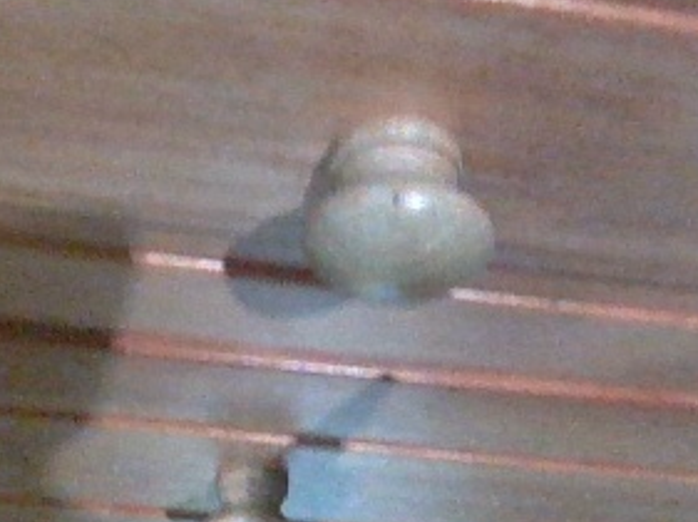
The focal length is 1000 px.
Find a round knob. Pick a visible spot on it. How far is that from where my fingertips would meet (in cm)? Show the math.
Where the fingertips would meet: at (374, 422), depth ≈ 10.2 cm
Round knob: at (396, 229), depth ≈ 11.9 cm
Ahead = object depth − fingertip depth = 11.9 − 10.2 = 1.7 cm
Right of the fingertips ≈ 0.4 cm
Down from the fingertips ≈ -1.9 cm
Total distance = √(ahead² + right² + down²) = √(1.7² + 0.4² + (-1.9)²) = 2.6 cm
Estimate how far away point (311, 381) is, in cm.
20.2
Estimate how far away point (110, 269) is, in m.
0.164
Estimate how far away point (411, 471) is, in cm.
24.4
